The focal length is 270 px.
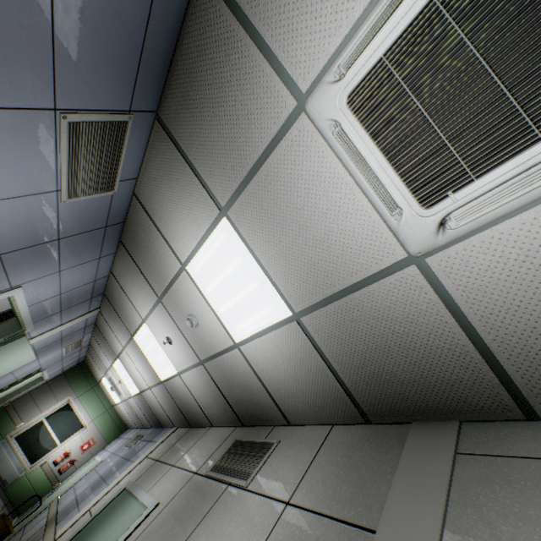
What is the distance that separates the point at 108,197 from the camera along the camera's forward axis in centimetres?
278

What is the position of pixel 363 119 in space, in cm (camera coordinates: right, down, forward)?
(42, -69, 124)

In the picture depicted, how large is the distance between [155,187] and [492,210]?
2580mm

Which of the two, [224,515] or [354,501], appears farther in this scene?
[224,515]

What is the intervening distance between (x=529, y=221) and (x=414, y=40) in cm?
83

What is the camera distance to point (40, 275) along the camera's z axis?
328 centimetres

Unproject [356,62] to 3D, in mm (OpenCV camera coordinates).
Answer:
(371, -902, 1171)

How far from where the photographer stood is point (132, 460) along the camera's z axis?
5523mm

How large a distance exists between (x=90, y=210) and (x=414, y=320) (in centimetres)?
308

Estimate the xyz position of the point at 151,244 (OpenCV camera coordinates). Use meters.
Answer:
(-1.38, -0.30, 3.13)

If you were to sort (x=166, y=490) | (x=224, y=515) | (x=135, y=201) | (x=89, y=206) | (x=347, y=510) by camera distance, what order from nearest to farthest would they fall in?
1. (x=347, y=510)
2. (x=224, y=515)
3. (x=89, y=206)
4. (x=135, y=201)
5. (x=166, y=490)

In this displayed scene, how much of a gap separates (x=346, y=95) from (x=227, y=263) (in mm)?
1535

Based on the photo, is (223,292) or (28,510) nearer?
(223,292)

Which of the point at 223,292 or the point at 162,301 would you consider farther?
the point at 162,301

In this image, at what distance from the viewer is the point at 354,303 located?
5.66 ft

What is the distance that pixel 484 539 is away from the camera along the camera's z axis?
1.06m

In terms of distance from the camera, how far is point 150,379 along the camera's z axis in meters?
5.39

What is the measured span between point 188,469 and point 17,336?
11.4 ft

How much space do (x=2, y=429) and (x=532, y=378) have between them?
41.3 ft

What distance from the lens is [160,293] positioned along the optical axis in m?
3.52

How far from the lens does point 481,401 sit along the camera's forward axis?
1.46 m

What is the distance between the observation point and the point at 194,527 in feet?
7.50

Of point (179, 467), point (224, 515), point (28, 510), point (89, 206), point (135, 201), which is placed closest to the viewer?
point (224, 515)
